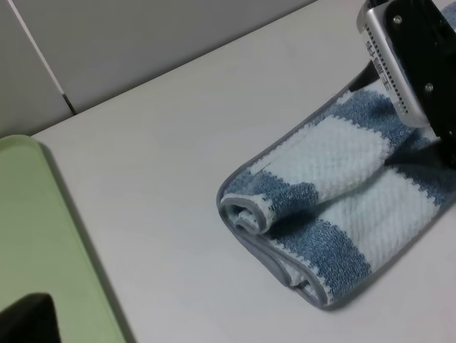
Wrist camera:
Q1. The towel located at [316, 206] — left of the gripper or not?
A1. No

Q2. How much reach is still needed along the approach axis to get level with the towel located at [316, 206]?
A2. 309mm

